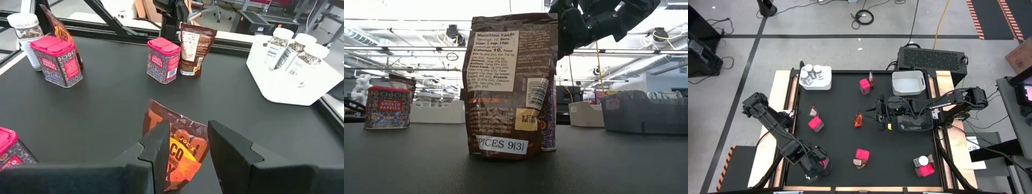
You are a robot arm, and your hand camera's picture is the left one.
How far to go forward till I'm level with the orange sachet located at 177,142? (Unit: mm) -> 64 millimetres
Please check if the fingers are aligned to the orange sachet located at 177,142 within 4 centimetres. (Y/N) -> N
